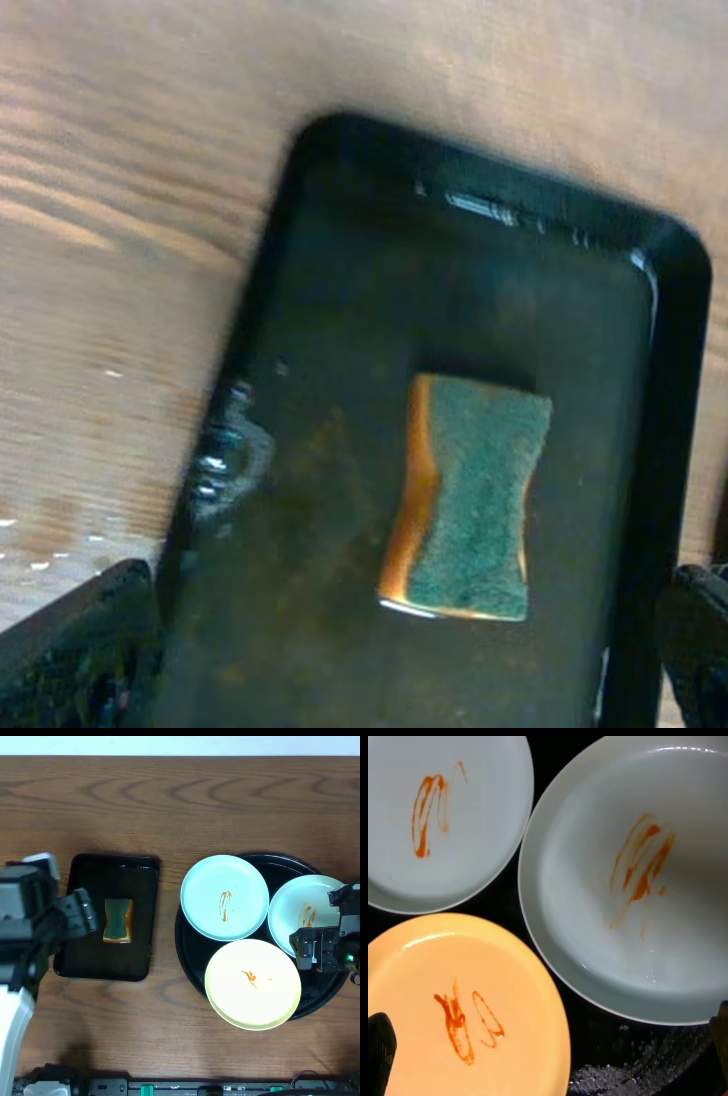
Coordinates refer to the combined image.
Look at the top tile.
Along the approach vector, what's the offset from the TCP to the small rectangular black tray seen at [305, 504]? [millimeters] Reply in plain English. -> For the fingertips to be even with the small rectangular black tray seen at [305, 504], the arm must advance 139 millimeters.
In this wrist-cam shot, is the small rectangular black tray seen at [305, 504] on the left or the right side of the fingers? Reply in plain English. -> The lateral correction needed for the small rectangular black tray seen at [305, 504] is to the left.
